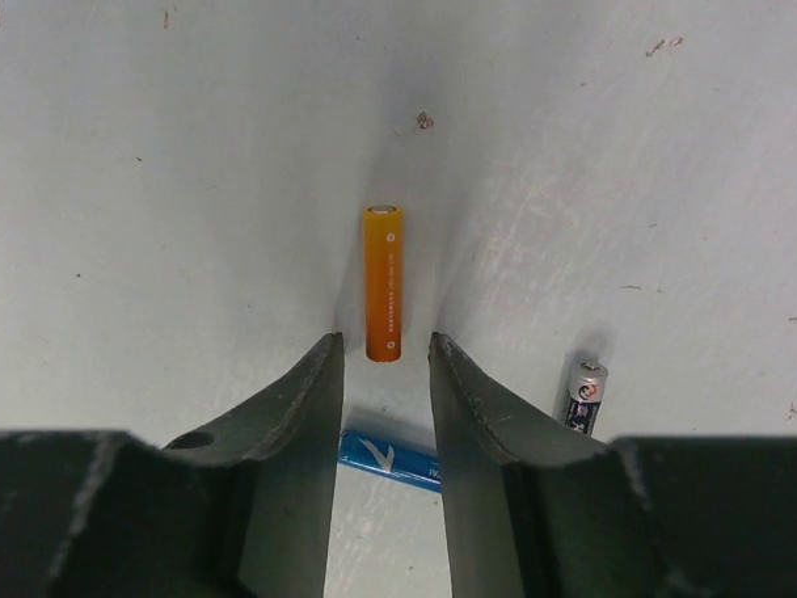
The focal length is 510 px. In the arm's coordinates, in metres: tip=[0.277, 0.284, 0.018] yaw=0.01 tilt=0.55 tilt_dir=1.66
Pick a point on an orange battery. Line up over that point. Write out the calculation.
Orange battery: at (382, 220)
Where the gripper would land: (385, 344)
Gap right in the picture: about 0.000 m
Gap up in the picture: about 0.037 m
Picture right, in the arm's axes = (cos(yaw), sin(yaw)) = (cos(0.01), sin(0.01)) = (1.000, 0.010)
Picture up, in the arm's axes = (-sin(yaw), cos(yaw)) = (-0.010, 1.000)
Move = gap right * picture right + gap up * picture up = 0.000 * (1.000, 0.010) + 0.037 * (-0.010, 1.000) = (0.000, 0.037) m
New position = tip + move = (0.277, 0.284) + (0.000, 0.037) = (0.277, 0.321) m
Distance to move = sqrt(0.000^2 + 0.037^2) = 0.037 m
Lined up already (within 0.02 m)? 0.037 >= 0.02, so no
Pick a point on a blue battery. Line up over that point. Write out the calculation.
Blue battery: at (365, 453)
Where the gripper would land: (385, 344)
Gap right in the picture: about -0.006 m
Gap up in the picture: about -0.037 m
Picture right, in the arm's axes = (cos(yaw), sin(yaw)) = (cos(0.01), sin(0.01)) = (1.000, 0.010)
Picture up, in the arm's axes = (-sin(yaw), cos(yaw)) = (-0.010, 1.000)
Move = gap right * picture right + gap up * picture up = -0.006 * (1.000, 0.010) + (-0.037) * (-0.010, 1.000) = (-0.006, -0.037) m
New position = tip + move = (0.277, 0.284) + (-0.006, -0.037) = (0.271, 0.247) m
Distance to move = sqrt((-0.006)^2 + (-0.037)^2) = 0.037 m
Lined up already (within 0.02 m)? 0.037 >= 0.02, so no
